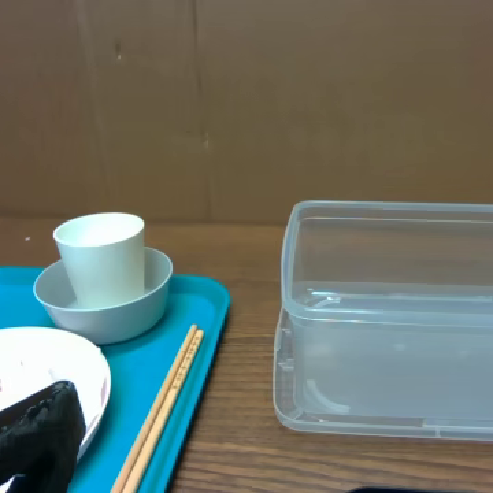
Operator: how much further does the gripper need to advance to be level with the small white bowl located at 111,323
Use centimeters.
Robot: That'd be 23.4 cm.
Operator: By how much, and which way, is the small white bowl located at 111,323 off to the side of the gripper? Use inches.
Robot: 5.9 in left, roughly.
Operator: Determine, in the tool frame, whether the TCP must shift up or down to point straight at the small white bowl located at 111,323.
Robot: It's down.
